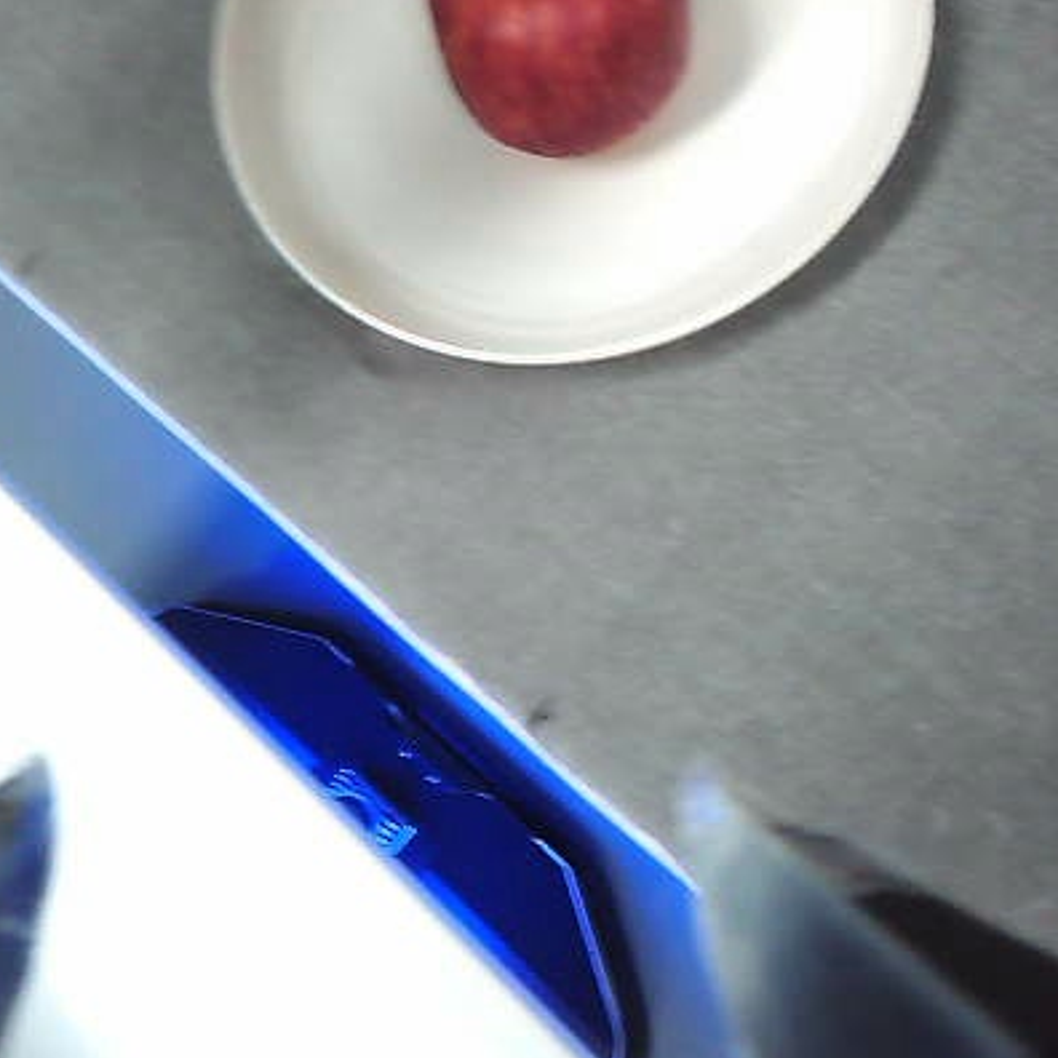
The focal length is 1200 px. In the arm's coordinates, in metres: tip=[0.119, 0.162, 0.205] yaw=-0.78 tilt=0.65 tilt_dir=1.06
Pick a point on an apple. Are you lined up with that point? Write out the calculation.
Apple: at (559, 20)
Where the gripper would land if lowered straight down: (514, 842)
Error right in the image ≈ 0.020 m
Error up in the image ≈ 0.199 m
Image right, in the arm's axes = (cos(yaw), sin(yaw)) = (cos(-0.78), sin(-0.78)) = (0.711, -0.703)
Image up, in the arm's axes = (-sin(yaw), cos(yaw)) = (0.703, 0.711)
Move = error right · image right + error up · image up = 0.020 · (0.711, -0.703) + 0.199 · (0.703, 0.711) = (0.154, 0.127) m
Goal = tip + move = (0.119, 0.162) + (0.154, 0.127) = (0.273, 0.289) m
Length of the move = √(0.154² + 0.127²) = 0.200 m
Lined up (within 0.02 m)? 0.200 ≥ 0.02, so no
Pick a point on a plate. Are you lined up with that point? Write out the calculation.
Plate: at (471, 247)
Where the gripper would land if lowered straight down: (514, 842)
Error right in the image ≈ -0.009 m
Error up in the image ≈ 0.175 m
Image right, in the arm's axes = (cos(yaw), sin(yaw)) = (cos(-0.78), sin(-0.78)) = (0.711, -0.703)
Image up, in the arm's axes = (-sin(yaw), cos(yaw)) = (0.703, 0.711)
Move = error right · image right + error up · image up = -0.009 · (0.711, -0.703) + 0.175 · (0.703, 0.711) = (0.117, 0.131) m
Goal = tip + move = (0.119, 0.162) + (0.117, 0.131) = (0.236, 0.293) m
Length of the move = √(0.117² + 0.131²) = 0.176 m
Lined up (within 0.02 m)? 0.176 ≥ 0.02, so no
